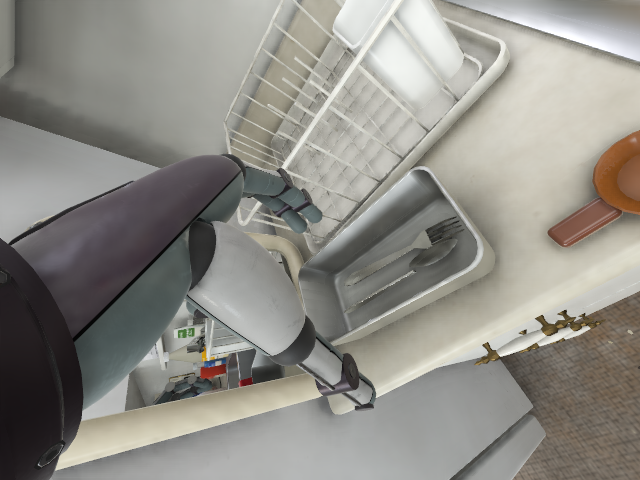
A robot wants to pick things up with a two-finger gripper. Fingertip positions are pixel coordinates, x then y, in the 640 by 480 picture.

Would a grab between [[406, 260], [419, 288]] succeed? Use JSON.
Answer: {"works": false, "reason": "slips"}

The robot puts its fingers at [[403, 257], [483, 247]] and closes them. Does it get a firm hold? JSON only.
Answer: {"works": false, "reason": "blocked"}

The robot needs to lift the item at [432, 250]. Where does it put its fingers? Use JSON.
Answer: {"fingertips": [[428, 242], [454, 271]]}

